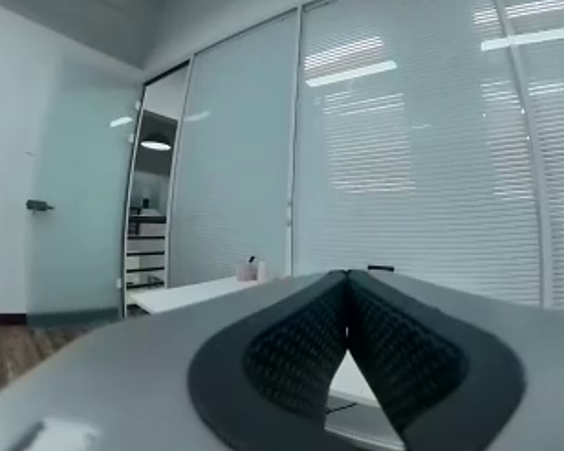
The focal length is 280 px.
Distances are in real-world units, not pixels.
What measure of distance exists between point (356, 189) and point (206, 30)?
1942 mm

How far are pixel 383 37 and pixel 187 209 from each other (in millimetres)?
1682

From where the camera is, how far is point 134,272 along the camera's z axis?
3.020 metres

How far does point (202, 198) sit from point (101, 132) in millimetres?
1481

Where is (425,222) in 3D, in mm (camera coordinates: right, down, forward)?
(568, 12, 1023)

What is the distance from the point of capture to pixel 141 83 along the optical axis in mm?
2655

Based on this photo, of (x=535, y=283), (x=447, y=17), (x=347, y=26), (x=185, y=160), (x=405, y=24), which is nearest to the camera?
(x=535, y=283)

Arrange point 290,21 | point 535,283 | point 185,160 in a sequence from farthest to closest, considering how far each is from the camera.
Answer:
point 185,160, point 290,21, point 535,283

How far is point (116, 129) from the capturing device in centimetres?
255.3

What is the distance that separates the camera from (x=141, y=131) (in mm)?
2790

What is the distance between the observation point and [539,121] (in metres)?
0.689

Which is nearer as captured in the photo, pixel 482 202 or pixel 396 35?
pixel 482 202

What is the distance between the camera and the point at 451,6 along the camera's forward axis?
83.2 centimetres

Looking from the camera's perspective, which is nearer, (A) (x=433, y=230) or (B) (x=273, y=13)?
(A) (x=433, y=230)

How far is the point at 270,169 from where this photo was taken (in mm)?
1515

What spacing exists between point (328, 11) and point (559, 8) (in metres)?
1.236

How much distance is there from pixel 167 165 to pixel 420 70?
2.787 meters

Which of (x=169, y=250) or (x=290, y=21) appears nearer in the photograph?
(x=290, y=21)

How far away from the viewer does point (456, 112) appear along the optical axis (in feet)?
2.940

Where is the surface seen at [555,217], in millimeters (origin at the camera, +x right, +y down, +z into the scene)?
(953, 44, 701)

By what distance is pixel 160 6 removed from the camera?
2.585 m

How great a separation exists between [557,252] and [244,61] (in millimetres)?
2018

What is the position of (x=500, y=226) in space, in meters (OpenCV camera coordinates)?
(0.795, 0.052, 0.838)
